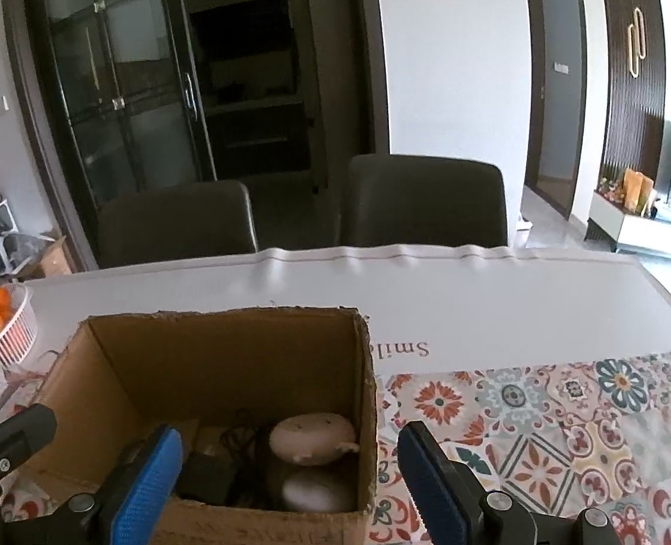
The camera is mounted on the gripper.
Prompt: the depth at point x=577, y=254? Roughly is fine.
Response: 25 inches

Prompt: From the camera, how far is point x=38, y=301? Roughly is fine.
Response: 23 inches

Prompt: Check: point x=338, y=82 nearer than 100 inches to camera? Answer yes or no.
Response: yes

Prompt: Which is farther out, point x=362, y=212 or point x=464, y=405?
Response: point x=362, y=212

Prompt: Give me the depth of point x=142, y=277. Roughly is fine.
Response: 24 inches

